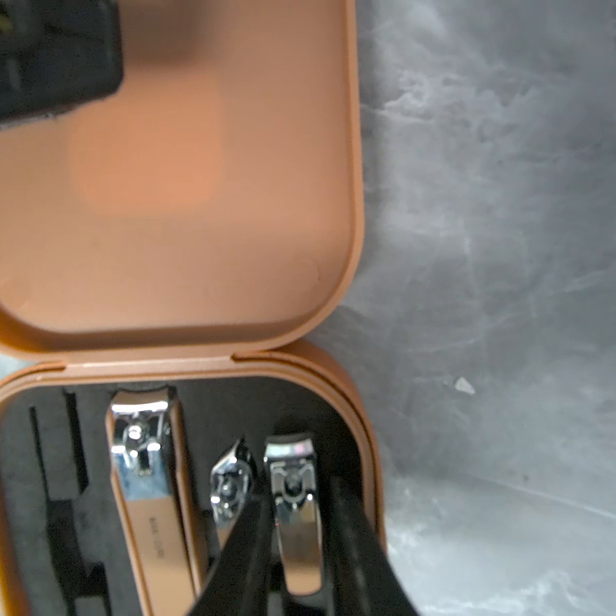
Q: Distance from the jaw tips to the brown case at column 156, row 256 along the approach axis?
A: 2.5 cm.
Q: Can you confirm the jaws are lined up with the brown case at column 156, row 256 to within 4 cm? Answer yes or no.
A: No.
Q: distance from fingertips to the small clipper at column 295, row 532?
A: 0.8 cm.
